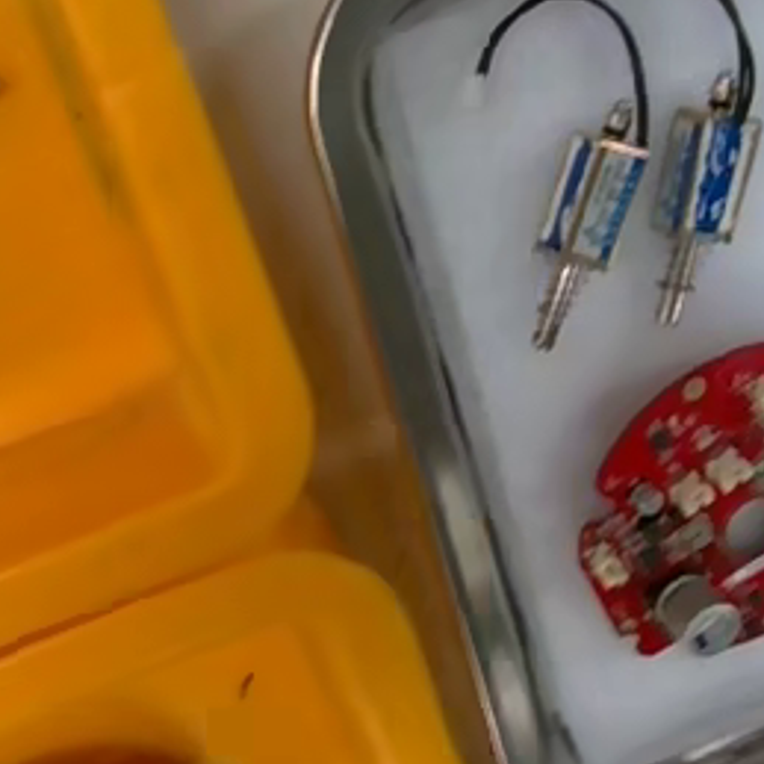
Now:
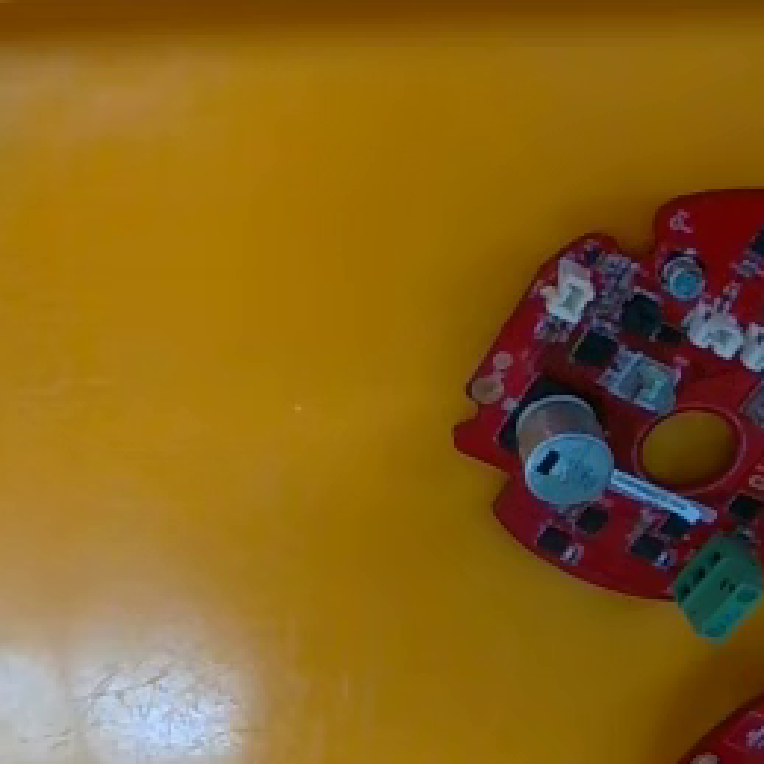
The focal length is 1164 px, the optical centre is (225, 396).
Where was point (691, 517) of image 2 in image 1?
out of view
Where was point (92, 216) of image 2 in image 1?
out of view
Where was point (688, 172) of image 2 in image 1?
out of view
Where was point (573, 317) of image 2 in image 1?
out of view
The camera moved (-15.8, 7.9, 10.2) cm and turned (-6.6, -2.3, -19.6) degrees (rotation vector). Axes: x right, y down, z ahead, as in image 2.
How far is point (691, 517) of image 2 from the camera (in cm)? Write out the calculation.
Same point in image 1: out of view, so can't triangulate
Depth ≈ 23.2 cm
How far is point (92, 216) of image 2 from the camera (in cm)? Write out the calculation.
Same point in image 1: out of view, so can't triangulate
Depth ≈ 21.7 cm
